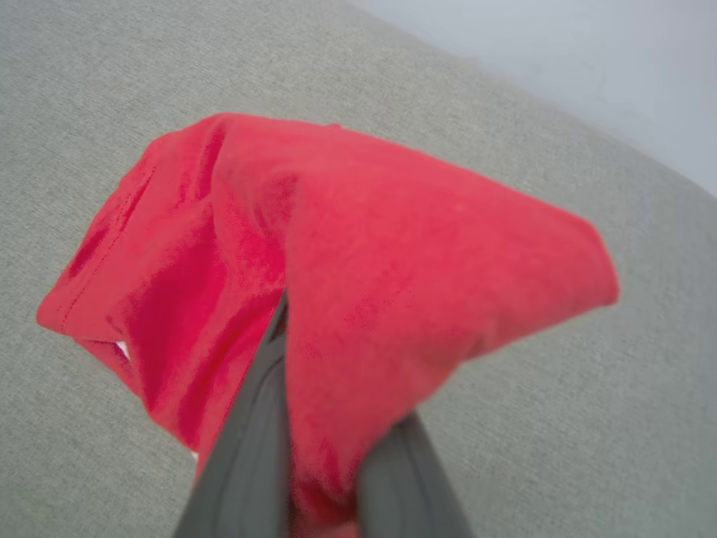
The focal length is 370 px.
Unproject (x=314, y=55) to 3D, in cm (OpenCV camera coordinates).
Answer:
(-3.7, -17.6, 29.4)

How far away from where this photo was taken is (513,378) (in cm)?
22.9

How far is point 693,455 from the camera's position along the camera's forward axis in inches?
9.56

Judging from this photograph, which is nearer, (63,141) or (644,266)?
(63,141)

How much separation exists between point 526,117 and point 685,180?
0.552 ft

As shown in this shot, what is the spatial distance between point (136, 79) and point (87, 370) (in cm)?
20.4

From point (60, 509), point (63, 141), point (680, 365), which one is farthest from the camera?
point (680, 365)

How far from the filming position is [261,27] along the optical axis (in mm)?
296

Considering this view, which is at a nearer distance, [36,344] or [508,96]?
[36,344]

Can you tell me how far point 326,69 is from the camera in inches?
11.42

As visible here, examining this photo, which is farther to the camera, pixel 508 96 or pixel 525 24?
pixel 525 24

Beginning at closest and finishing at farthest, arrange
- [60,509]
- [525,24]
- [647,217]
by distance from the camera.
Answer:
1. [60,509]
2. [647,217]
3. [525,24]

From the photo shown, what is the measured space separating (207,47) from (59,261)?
19.6cm

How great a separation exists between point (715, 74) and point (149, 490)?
0.610 metres

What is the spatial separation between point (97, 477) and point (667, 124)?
0.633m

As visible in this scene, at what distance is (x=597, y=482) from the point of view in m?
0.221

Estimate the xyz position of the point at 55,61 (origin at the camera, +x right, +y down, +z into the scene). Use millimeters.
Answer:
(-222, -153, 237)

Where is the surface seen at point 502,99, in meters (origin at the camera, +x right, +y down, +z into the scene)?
(0.126, -0.150, 0.333)

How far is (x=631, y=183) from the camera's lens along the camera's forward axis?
12.88 inches

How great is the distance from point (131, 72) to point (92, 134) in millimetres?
61

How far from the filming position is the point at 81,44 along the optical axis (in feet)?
0.810

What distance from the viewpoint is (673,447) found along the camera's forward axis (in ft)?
0.790

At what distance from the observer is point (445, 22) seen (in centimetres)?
46.5
